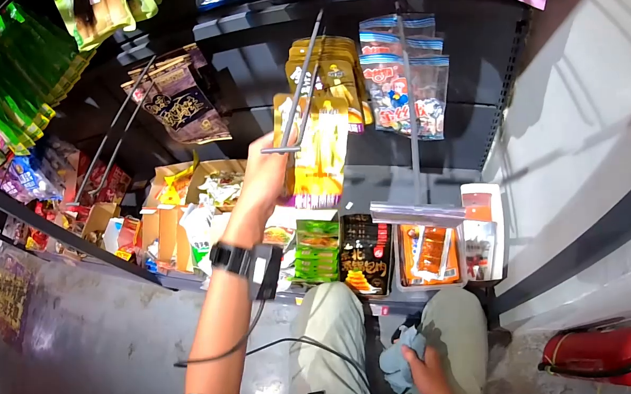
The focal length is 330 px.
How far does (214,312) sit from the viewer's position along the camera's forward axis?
0.362 metres

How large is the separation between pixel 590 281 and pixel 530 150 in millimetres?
340

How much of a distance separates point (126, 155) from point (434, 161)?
1.064 meters

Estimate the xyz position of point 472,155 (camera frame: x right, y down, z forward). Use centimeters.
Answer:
(44.2, -12.6, 84.0)

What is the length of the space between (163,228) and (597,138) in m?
1.049

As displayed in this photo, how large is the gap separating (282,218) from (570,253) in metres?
0.614

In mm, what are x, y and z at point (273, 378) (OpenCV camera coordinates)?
(-128, 561, 893)

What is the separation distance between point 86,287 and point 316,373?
121.7 cm

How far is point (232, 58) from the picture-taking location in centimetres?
64.8

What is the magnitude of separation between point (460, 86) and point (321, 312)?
56.0 centimetres

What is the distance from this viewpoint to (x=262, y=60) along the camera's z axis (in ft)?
2.097

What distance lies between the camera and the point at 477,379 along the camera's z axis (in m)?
0.488

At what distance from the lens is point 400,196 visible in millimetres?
899

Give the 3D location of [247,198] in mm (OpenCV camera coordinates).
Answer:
(-83, 1, 391)

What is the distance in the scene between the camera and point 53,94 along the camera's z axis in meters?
0.489

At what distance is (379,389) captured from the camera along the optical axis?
2.579 ft

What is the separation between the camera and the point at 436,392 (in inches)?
17.30

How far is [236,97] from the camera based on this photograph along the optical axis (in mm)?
737
